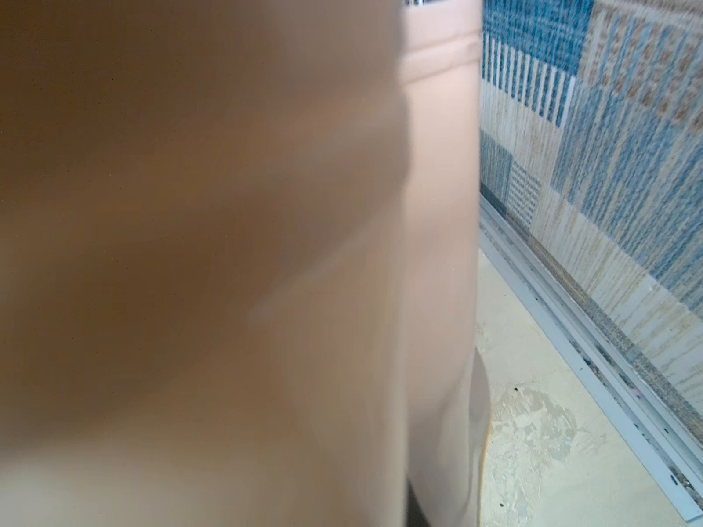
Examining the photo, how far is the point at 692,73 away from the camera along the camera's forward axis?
0.207 m

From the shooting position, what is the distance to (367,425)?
12.6 cm

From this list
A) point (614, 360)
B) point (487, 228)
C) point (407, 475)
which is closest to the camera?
point (407, 475)

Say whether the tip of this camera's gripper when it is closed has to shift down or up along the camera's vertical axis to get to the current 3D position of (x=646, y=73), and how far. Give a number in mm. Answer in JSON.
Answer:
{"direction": "up", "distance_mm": 196}

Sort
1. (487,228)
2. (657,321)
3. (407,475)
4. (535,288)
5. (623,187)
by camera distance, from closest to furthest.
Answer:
(407,475) → (623,187) → (657,321) → (535,288) → (487,228)

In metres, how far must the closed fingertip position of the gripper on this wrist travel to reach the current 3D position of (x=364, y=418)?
0.032

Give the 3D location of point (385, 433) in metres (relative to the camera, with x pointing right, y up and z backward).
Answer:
(0.016, -0.071, -0.133)

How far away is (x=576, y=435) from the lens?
337 mm

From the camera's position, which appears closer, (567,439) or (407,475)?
(407,475)

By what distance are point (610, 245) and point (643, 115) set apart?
150mm

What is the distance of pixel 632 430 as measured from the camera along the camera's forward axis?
0.332m

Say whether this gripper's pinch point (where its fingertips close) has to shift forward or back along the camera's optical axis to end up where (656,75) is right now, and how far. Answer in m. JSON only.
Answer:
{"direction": "forward", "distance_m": 0.132}

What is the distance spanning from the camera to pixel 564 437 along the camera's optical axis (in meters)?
0.339

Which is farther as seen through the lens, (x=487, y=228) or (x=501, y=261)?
(x=487, y=228)

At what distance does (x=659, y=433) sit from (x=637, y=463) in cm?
5.0

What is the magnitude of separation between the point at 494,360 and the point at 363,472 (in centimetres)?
35.4

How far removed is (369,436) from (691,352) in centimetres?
39.4

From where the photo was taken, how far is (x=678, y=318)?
0.984 feet

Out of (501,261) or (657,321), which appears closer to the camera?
(657,321)

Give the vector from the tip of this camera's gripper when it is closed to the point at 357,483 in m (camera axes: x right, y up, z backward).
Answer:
(-0.001, -0.024, -0.012)

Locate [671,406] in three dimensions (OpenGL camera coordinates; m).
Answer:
(0.385, -0.160, -0.344)

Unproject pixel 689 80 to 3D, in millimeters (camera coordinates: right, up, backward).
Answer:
(251, 127, -210)

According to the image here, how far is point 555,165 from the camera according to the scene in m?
0.381

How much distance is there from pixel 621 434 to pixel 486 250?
28.2cm

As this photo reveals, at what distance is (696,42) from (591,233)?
21.0cm

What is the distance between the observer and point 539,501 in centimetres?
31.7

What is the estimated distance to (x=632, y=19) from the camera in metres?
0.227
